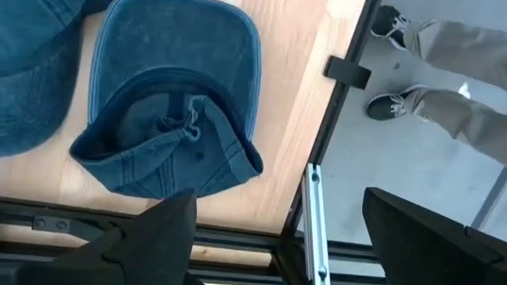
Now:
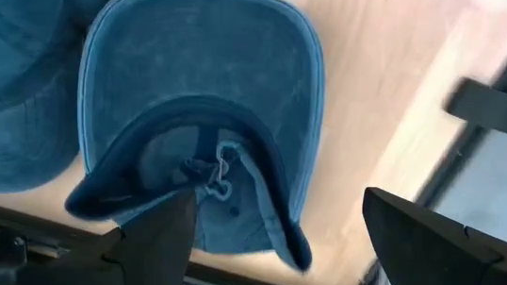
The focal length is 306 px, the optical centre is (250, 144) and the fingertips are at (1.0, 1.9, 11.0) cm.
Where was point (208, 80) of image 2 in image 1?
[179, 56]
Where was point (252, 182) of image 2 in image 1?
[213, 130]
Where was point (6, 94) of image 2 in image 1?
[31, 56]
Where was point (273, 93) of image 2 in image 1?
[226, 62]
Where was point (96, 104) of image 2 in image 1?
[103, 67]
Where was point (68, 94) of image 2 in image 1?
[66, 66]
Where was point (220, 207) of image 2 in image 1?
[188, 154]
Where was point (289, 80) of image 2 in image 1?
[237, 52]
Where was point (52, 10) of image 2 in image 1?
out of view
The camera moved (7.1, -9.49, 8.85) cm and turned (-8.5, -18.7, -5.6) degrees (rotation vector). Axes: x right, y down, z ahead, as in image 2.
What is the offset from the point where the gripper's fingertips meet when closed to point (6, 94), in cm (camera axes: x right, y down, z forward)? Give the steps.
Same point in image 1: (31, 56)
Lens distortion: small
Without the rotation = (31, 56) rotated by (8.5, 18.7, 5.6) degrees = (160, 7)
Shift in x = 160 - 6 = 154 px
Pixels from centre = 160 - 250 = -90 px
Depth = (focal length · move right - pixels from centre · move ahead) / shift = (306 · 7.1 - (-90) · 8.85) / 154 = (2172.6 - (-796.5)) / 154 = 2969.1 / 154 = 19.3 cm
Right of the camera ≈ -15.6 cm
Down from the camera ≈ -3.2 cm
From the fingertips = (right, down, depth) - fingertips = (-15.6, -3.2, 19.3) - (1.0, 1.9, 11.0) = (-16.6, -5.1, 8.3) cm
Between the fingers? no
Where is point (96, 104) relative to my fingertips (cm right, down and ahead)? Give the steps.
Same point in image 1: (103, 67)
Lens distortion: small
Without the rotation = (103, 67) rotated by (8.5, 18.7, 5.6) degrees = (218, 17)
Shift in x = 218 - 96 = 122 px
Pixels from centre = 218 - 250 = -32 px
Depth = (focal length · move right - pixels from centre · move ahead) / shift = (306 · 7.1 - (-32) · 8.85) / 122 = (2172.6 - (-283.2)) / 122 = 2455.8 / 122 = 20.1 cm
Right of the camera = (x - centre x) · depth / focal length = (96 - 250) · 20.1 / 306 = -10.1 cm
Down from the camera = (y - centre y) · depth / focal length = (104 - 144) · 20.1 / 306 = -2.6 cm
From the fingertips = (right, down, depth) - fingertips = (-10.1, -2.6, 20.1) - (1.0, 1.9, 11.0) = (-11.1, -4.5, 9.1) cm
Between the fingers? no
